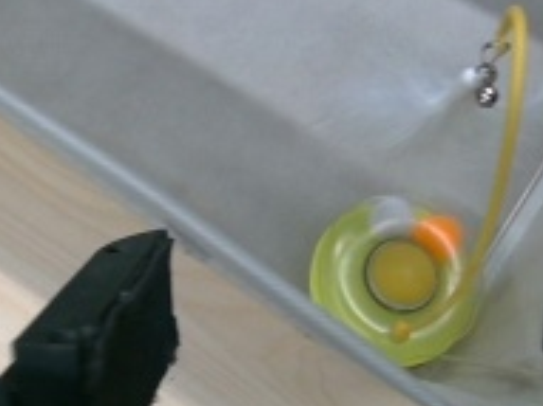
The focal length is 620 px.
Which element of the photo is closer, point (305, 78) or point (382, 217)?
point (382, 217)

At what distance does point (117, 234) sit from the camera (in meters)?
0.38

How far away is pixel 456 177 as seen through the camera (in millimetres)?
363

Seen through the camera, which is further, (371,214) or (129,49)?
(129,49)

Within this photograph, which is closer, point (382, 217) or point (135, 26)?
point (382, 217)

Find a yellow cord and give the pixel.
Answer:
[510, 137]

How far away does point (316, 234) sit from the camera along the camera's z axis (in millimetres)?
364

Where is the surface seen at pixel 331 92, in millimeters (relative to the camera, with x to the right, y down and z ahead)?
(37, -67, 380)

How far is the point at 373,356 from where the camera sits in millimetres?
162

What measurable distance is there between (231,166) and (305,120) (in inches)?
2.07

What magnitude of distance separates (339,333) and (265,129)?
0.756ft

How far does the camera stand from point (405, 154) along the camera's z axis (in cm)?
36.8

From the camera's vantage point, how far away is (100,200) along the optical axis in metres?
0.39

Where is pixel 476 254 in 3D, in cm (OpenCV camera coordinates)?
(11.9, 3.0, 35.1)

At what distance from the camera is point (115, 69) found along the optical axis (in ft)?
1.30

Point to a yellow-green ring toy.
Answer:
[399, 282]

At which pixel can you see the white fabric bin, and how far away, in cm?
[132,52], 39.7 cm

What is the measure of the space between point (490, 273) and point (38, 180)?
0.917 feet

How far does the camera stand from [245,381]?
35.6 cm

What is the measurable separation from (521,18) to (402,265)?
18.0 cm
